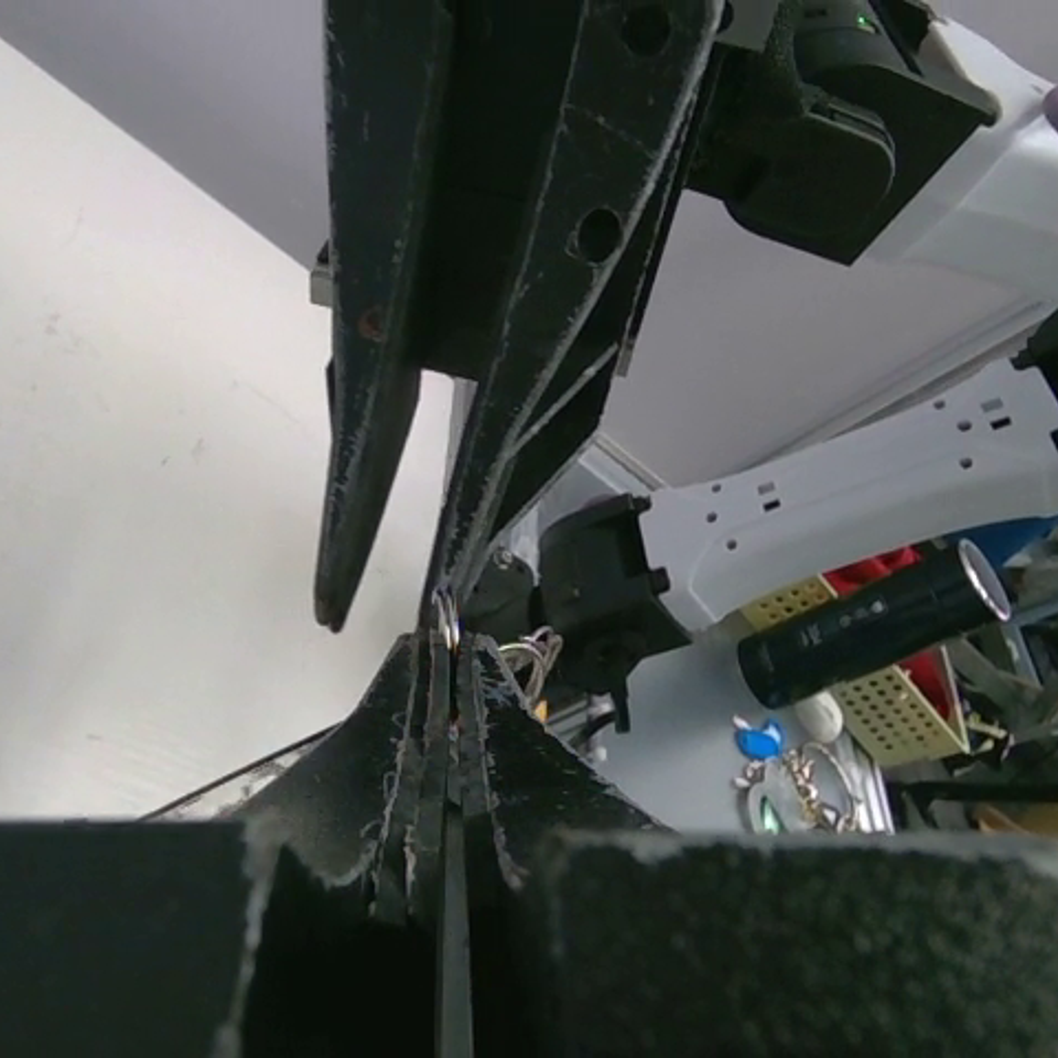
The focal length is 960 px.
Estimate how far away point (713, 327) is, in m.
0.765
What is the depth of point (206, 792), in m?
0.419
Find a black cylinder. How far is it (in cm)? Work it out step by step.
Pixel: (942, 596)
Edge pixels: (743, 677), (996, 574)
Apparent size = √((996 - 743)² + (677 - 574)²) = 273 px
True size ≈ 21.2 cm
Distance = focal length × true size / apparent size = 960 × 21.2 / 273 = 74.5 cm
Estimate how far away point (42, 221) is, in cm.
50.7
